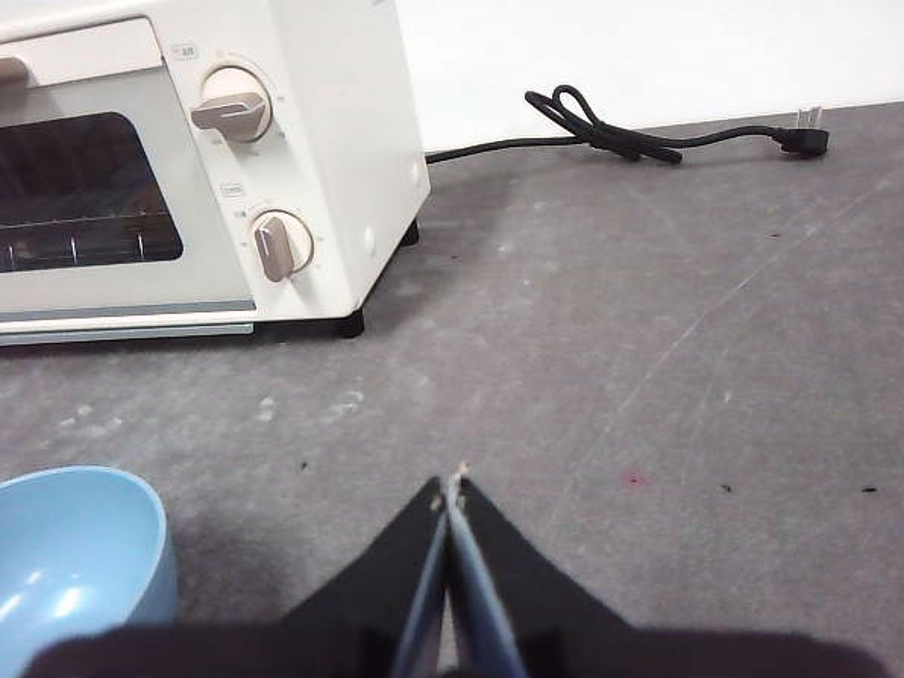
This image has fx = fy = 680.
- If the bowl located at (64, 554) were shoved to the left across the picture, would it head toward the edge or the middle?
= the edge
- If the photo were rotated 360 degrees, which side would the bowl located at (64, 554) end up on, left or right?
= left
